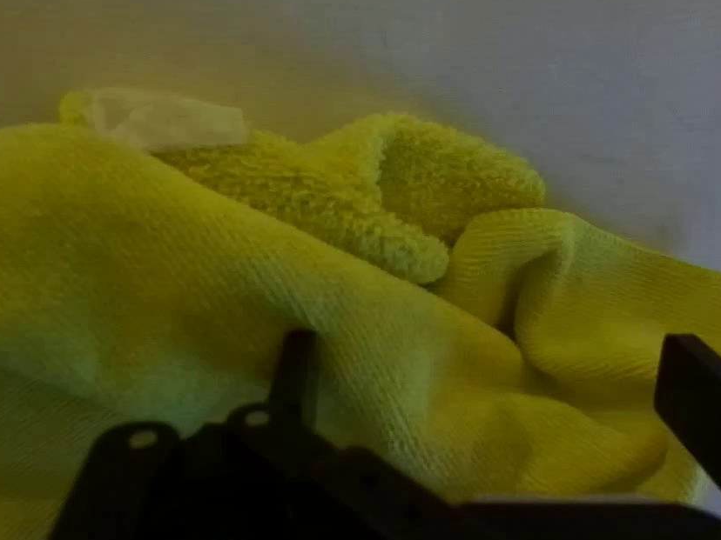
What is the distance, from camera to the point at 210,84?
182 mm

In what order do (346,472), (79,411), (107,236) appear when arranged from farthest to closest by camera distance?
(79,411) > (107,236) > (346,472)

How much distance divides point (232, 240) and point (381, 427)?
0.204 feet

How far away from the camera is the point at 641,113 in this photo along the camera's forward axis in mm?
206

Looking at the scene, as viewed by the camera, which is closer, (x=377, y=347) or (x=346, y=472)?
(x=346, y=472)

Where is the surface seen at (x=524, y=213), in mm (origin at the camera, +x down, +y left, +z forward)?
(-17, -49, 192)

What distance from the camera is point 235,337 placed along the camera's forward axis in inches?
6.04

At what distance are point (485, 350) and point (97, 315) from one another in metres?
0.107

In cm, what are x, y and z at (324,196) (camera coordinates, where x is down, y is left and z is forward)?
(-1.9, 0.9, 16.7)

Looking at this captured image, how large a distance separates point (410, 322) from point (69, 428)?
93mm

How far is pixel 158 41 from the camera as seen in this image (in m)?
0.176

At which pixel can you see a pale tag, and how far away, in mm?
(166,120), 162 mm

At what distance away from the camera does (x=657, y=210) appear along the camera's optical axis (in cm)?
22.0

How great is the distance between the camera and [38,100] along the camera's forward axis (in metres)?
0.177

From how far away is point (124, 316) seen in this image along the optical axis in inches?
5.85

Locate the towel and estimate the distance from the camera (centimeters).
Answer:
(97, 235), 14.2 centimeters

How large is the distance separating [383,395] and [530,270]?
6.7 cm

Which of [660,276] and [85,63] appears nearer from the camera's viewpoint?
[85,63]

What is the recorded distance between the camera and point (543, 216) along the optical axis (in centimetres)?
19.1
